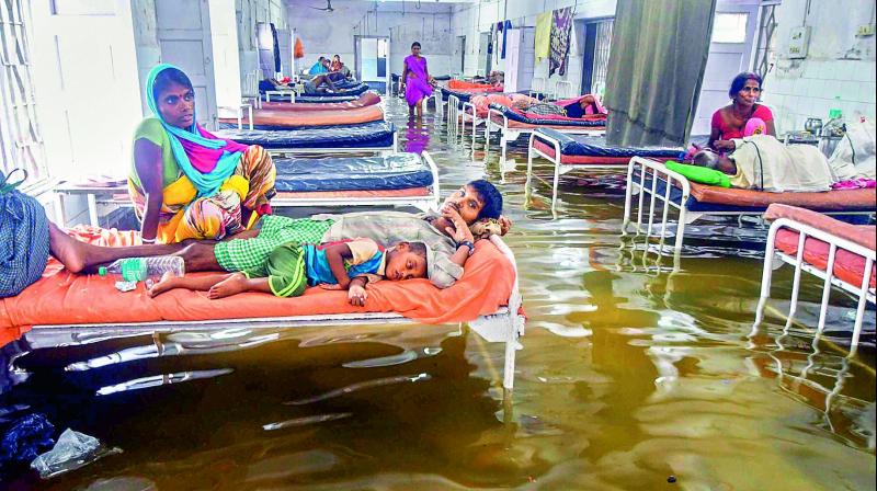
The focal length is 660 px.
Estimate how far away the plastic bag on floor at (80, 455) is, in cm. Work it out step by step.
Endpoints: (40, 478), (119, 447)
Physical size ≈ 31.3 cm
Size in the image = √((119 − 40)² + (478 − 447)²) = 85 px
Depth = focal length × physical size ÷ size in the image = 660 × 31.3 ÷ 85 = 243.0 cm
